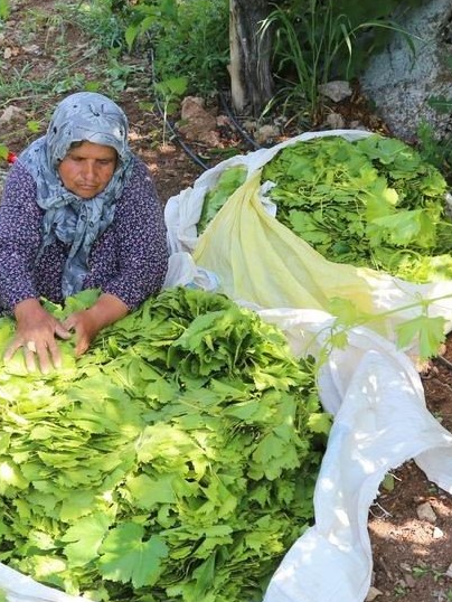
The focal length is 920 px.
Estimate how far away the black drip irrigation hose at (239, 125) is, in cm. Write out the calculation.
Edges: (218, 94), (256, 150)
Real size ≈ 37.4 cm
Size in pixels = sqrt((256 - 218)^2 + (150 - 94)^2) = 68 px
Distance = focal length * real size / size in pixels = 920 * 37.4 / 68 = 506.0 cm
